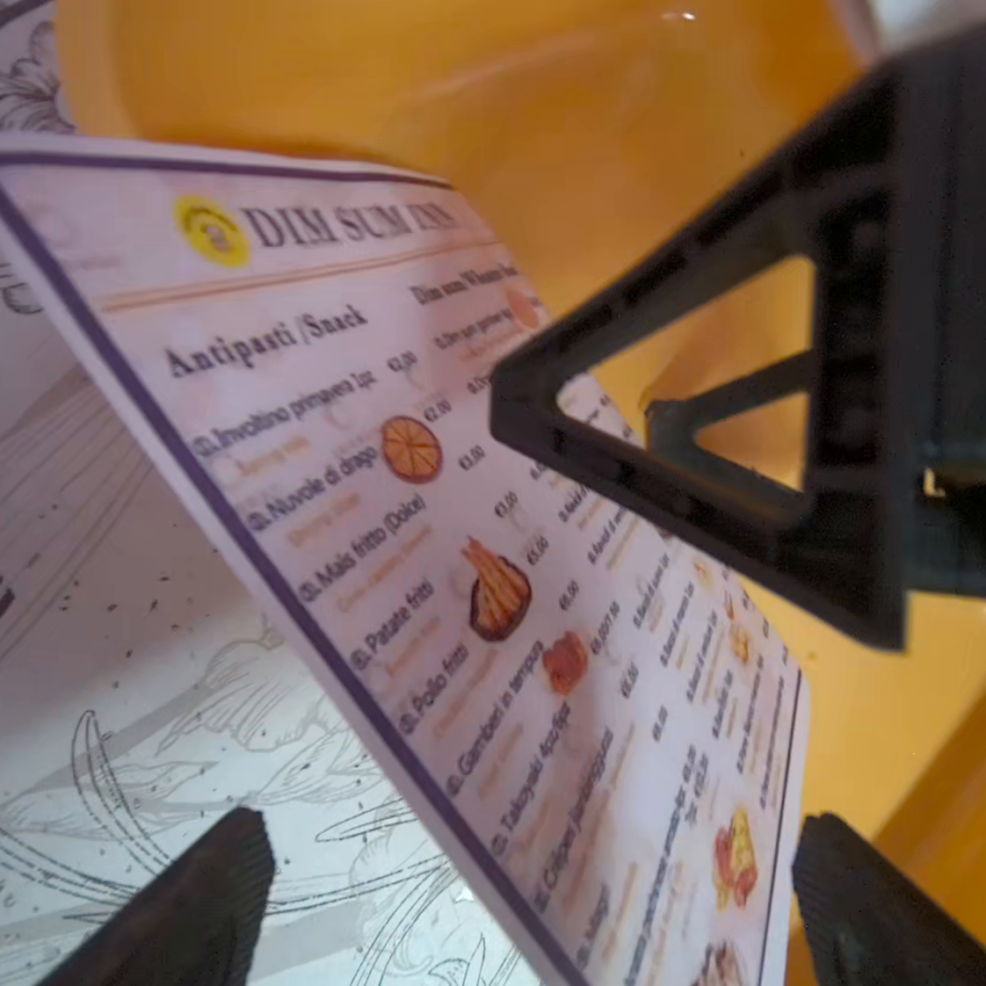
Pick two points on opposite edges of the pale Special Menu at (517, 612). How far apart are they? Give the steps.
Actual size: about 19.0 cm
Opposite edges: (178, 148), (782, 975)
Size in pixels = sqrt((782 - 178)^2 + (975 - 148)^2) = 1024 px
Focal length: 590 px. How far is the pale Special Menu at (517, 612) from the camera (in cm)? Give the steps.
Depth = focal length * actual size / size in pixels = 590 * 19.0 / 1024 = 10.9 cm
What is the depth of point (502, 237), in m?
0.193
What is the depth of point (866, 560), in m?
0.072
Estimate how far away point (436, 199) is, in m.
0.171
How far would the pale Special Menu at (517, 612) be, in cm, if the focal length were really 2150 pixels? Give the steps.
Depth = focal length * actual size / size in pixels = 2150 * 19.0 / 1024 = 39.9 cm
